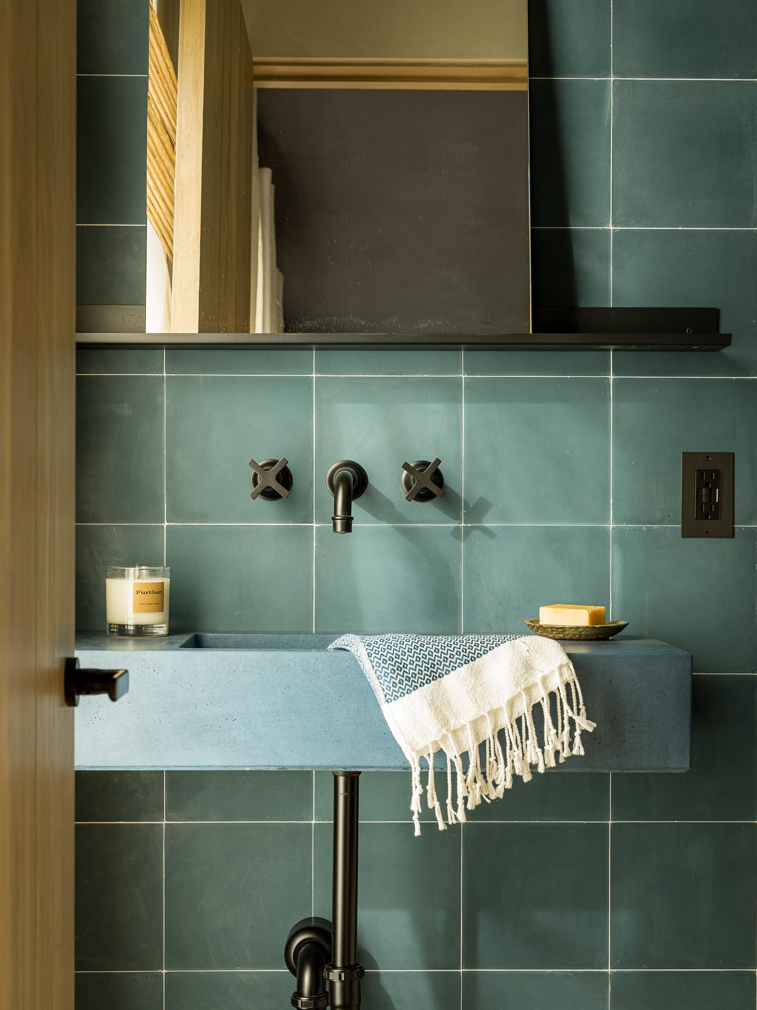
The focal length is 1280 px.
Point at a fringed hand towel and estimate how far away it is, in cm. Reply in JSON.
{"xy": [472, 707], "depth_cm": 148.5}
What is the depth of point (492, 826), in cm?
176.9
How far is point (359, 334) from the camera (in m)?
1.707
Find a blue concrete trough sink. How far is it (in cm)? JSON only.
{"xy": [343, 703], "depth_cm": 151.4}
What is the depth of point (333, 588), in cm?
178.2
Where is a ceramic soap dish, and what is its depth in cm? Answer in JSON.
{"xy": [576, 630], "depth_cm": 164.9}
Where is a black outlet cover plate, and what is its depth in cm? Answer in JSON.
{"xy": [690, 495], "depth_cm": 178.2}
